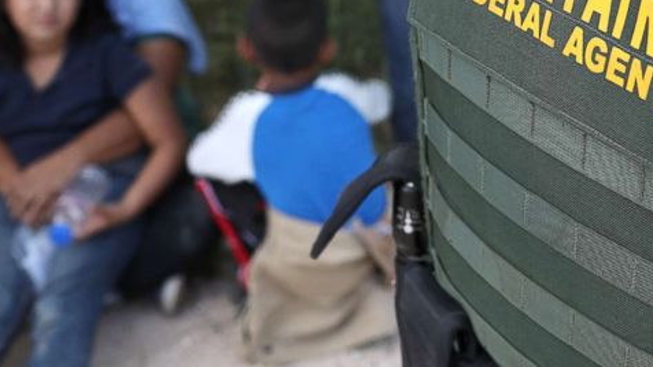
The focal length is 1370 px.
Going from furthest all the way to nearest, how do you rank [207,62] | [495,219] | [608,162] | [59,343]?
[207,62]
[59,343]
[495,219]
[608,162]

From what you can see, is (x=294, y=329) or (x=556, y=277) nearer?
(x=556, y=277)

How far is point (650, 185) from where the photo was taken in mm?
1156

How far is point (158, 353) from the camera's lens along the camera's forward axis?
3.33 metres

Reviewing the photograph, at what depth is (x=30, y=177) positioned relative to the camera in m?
3.36

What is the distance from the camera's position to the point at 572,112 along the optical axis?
3.99 feet

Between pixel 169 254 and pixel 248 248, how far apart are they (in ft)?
0.66

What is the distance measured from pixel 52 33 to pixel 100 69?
14 centimetres

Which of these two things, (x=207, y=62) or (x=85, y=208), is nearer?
(x=85, y=208)

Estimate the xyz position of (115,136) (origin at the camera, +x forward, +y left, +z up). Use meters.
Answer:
(3.39, 0.52, 0.12)

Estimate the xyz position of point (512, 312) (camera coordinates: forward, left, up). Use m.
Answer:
(1.44, -0.20, -0.14)

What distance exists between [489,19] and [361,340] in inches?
77.5

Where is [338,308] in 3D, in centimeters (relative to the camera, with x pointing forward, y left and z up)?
(322, -3, -30)

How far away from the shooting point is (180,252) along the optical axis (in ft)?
11.1

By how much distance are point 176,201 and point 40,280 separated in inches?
15.3

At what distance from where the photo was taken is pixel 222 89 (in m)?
4.19

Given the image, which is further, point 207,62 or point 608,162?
point 207,62

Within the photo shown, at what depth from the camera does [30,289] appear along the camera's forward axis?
326 centimetres

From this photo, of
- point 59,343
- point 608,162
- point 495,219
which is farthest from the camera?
point 59,343

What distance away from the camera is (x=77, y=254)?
3259 mm

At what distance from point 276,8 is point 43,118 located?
26.5 inches

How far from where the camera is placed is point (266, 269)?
314 centimetres

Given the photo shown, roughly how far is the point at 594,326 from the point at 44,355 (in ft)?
6.48
